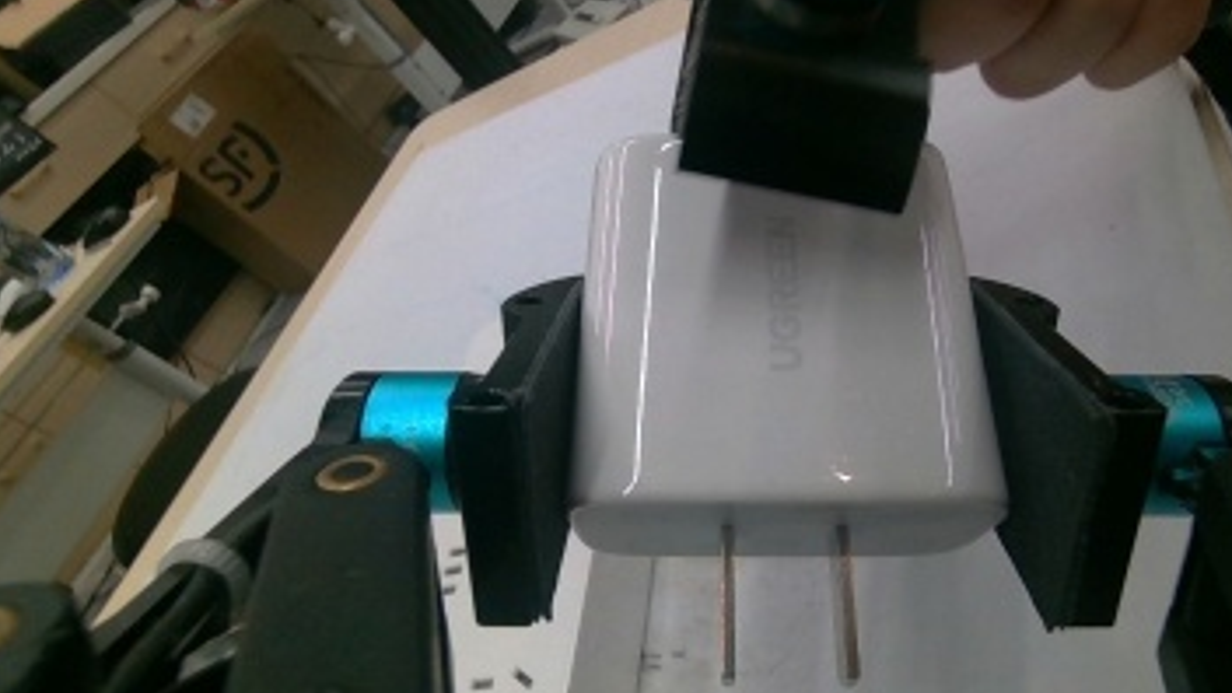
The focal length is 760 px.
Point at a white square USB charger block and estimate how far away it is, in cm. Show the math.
Position in the image: (782, 421)
Endpoints: (582, 346), (978, 346)
Size in pixels = 978 - 582 = 396 px
Actual size ≈ 4.7 cm
Depth = focal length · actual size / size in pixels = 760 · 4.7 / 396 = 9.0 cm
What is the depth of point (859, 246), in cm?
9.4
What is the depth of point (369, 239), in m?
0.558
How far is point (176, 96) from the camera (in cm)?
258.1
